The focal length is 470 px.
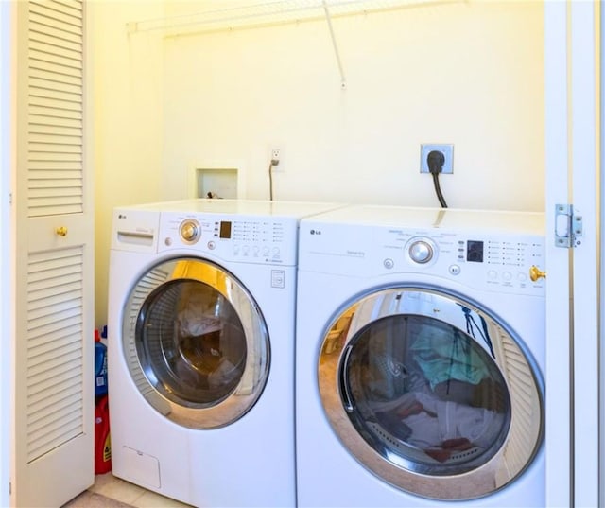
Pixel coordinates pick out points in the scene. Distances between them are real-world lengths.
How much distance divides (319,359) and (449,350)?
34 cm

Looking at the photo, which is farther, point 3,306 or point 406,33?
point 406,33

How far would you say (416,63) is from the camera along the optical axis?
177 cm

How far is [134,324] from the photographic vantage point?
5.03 feet

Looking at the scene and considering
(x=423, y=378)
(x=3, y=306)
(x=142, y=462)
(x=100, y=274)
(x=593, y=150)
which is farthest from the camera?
(x=100, y=274)

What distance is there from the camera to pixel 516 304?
1056 millimetres

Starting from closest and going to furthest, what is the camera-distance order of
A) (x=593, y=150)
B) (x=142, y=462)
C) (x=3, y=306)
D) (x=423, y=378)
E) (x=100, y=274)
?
(x=3, y=306) < (x=593, y=150) < (x=423, y=378) < (x=142, y=462) < (x=100, y=274)

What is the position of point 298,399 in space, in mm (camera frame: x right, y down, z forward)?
(-12, 406, 1302)

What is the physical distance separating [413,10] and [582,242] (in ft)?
4.08

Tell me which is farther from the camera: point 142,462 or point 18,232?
point 142,462

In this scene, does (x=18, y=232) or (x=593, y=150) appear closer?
(x=593, y=150)

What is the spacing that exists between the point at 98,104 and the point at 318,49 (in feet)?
3.03

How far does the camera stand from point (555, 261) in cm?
94

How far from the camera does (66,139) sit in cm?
149

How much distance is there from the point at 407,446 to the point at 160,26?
201cm

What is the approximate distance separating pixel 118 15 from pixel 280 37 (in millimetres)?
698

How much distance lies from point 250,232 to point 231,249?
0.08 m

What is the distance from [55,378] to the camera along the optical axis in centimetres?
147

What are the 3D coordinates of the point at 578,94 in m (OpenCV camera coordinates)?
(0.53, -0.31, 0.90)

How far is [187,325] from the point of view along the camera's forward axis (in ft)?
5.00

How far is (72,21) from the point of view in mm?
1479

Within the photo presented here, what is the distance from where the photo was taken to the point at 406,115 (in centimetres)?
180

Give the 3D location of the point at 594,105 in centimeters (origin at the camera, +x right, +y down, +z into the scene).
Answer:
(56, -29, 90)
